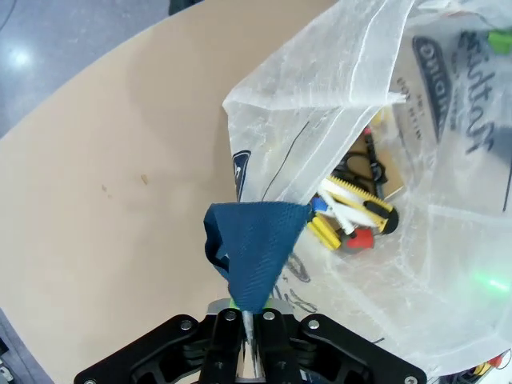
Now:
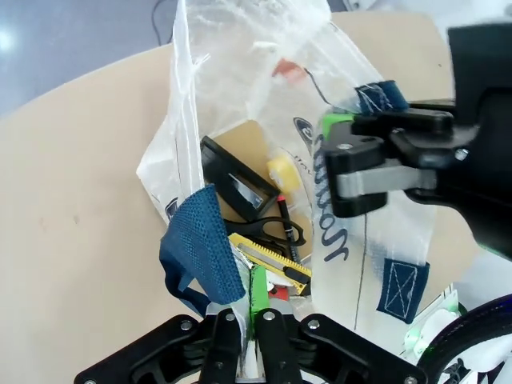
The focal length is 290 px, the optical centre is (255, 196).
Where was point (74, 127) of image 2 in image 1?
[130, 85]
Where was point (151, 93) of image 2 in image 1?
[206, 39]
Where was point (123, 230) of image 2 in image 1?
[199, 179]
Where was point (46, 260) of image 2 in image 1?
[115, 227]
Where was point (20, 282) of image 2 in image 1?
[88, 258]
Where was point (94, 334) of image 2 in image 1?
[175, 298]
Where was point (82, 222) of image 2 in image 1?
[152, 178]
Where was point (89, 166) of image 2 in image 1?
[152, 119]
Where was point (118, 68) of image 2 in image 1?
[166, 22]
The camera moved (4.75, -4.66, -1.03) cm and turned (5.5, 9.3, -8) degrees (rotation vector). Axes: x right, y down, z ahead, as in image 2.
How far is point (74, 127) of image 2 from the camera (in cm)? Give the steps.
Same point in image 1: (130, 85)
Lens distortion: too large to triangulate
Depth by eye ≈ 33.6 cm
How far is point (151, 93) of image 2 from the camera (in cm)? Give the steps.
Same point in image 1: (206, 39)
Lens distortion: too large to triangulate
Depth by eye ≈ 36.3 cm
